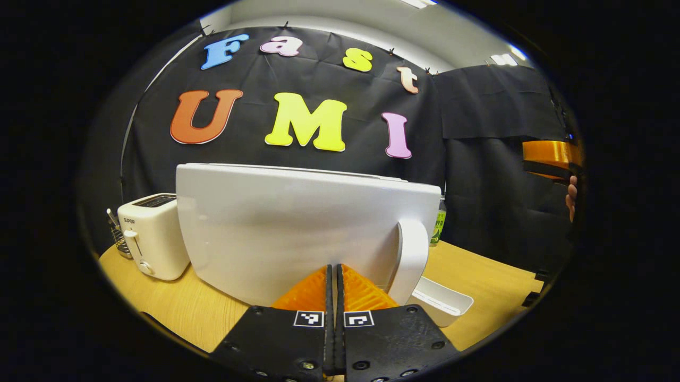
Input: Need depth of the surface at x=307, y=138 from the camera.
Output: 0.634 m.
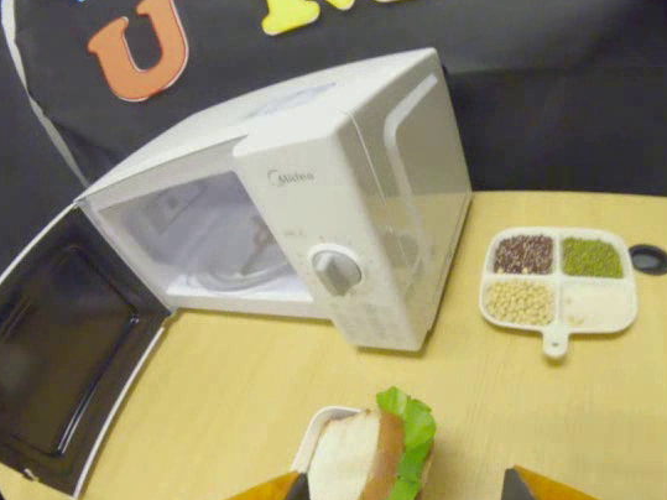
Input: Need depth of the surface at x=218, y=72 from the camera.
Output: 0.662 m.
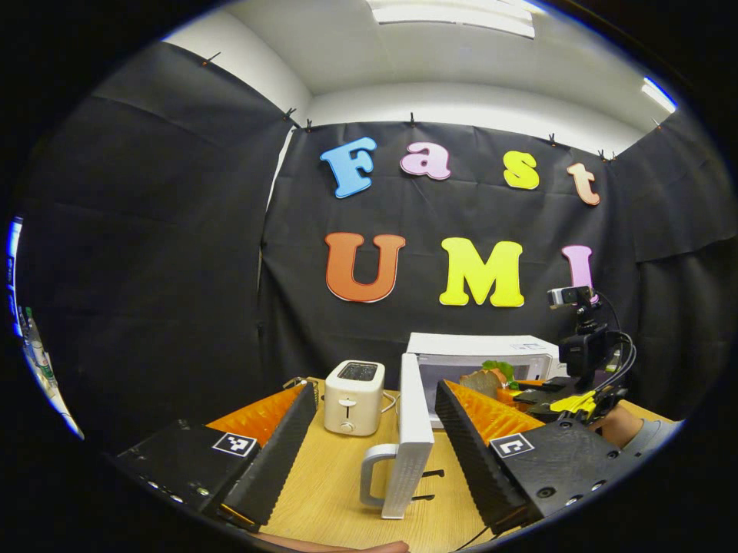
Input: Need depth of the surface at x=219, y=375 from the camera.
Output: 0.705 m.
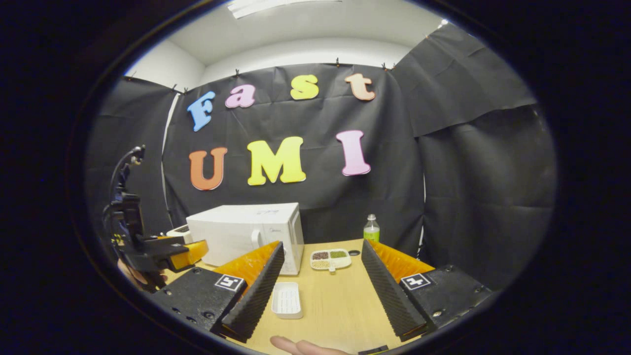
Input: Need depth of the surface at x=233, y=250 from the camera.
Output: 0.472 m.
